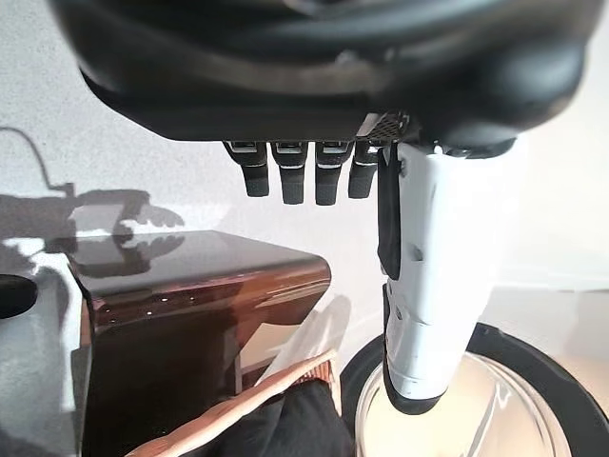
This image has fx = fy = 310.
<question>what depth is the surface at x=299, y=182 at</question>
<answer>about 17.0 cm</answer>
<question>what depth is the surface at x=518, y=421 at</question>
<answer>about 40.2 cm</answer>
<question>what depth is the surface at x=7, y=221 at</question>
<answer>about 43.4 cm</answer>
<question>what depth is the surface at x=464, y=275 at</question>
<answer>about 6.0 cm</answer>
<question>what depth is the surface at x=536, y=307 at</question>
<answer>about 120.6 cm</answer>
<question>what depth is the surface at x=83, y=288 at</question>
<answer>about 25.5 cm</answer>
